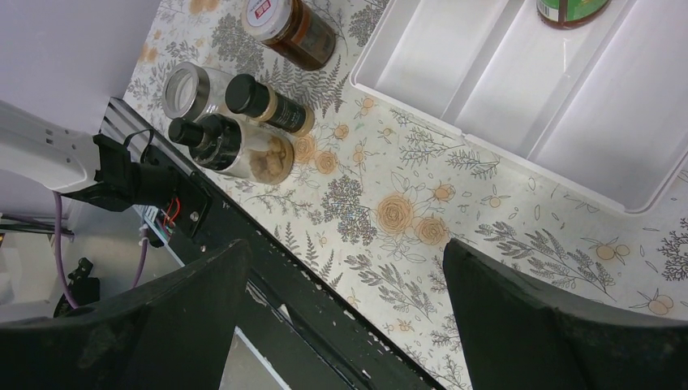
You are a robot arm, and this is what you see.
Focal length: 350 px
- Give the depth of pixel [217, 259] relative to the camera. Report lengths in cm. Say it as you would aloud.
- eleven centimetres
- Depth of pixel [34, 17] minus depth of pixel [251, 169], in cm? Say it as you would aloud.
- eighteen centimetres
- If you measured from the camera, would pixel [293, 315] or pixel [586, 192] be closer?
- pixel [586, 192]
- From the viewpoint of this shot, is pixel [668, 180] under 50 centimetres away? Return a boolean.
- true
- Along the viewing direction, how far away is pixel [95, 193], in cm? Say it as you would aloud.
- forty-four centimetres
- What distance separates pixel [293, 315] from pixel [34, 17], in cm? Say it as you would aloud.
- sixty-four centimetres
